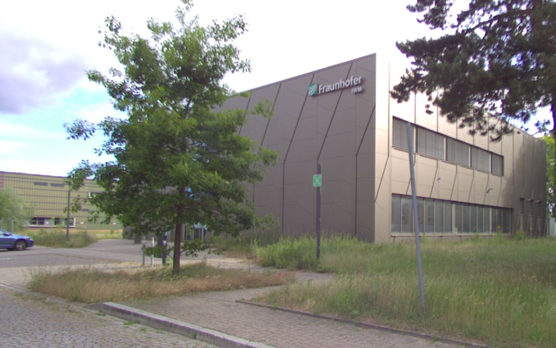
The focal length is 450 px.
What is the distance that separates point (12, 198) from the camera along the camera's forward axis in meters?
73.1

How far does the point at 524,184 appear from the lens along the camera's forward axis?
1493 inches

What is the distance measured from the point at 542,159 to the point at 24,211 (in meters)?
72.6

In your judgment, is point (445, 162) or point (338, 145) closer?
point (338, 145)

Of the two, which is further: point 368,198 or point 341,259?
point 368,198

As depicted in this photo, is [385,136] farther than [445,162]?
No

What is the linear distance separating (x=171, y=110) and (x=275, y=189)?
54.2ft

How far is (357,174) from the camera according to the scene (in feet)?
75.9

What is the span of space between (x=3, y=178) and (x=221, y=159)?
84.6 m

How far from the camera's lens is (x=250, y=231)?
12.7m

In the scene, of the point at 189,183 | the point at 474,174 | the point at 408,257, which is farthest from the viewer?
the point at 474,174

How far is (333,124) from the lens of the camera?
973 inches

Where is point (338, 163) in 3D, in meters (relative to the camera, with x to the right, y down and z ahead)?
(3.29, -0.52, 24.14)

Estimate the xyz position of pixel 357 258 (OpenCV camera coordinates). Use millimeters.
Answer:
(2824, 2936, 15731)

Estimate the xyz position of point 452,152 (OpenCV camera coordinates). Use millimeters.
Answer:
(11354, -1385, 28601)

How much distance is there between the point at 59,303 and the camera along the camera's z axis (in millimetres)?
9701

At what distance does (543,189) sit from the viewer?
41592 mm

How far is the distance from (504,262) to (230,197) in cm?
886

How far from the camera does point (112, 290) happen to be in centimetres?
921

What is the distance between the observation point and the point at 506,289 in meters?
7.68

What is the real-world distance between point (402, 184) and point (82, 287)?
58.2 feet

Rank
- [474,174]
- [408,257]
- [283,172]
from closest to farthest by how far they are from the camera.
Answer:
[408,257] → [283,172] → [474,174]

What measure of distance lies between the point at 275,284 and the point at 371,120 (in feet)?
45.1
